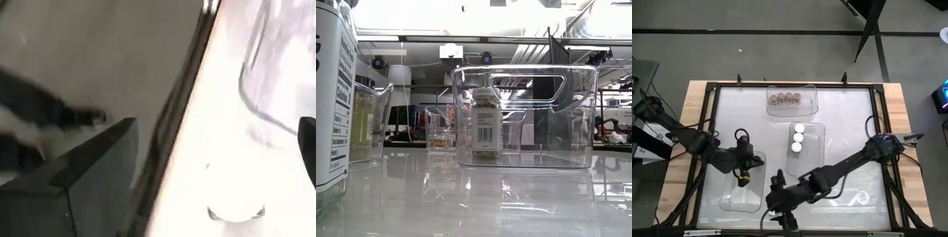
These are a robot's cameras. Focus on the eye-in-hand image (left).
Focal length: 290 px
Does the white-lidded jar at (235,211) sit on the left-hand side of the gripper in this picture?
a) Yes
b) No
b) No

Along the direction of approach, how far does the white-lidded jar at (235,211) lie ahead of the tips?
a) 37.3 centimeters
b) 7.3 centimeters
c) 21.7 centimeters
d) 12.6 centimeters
d) 12.6 centimeters

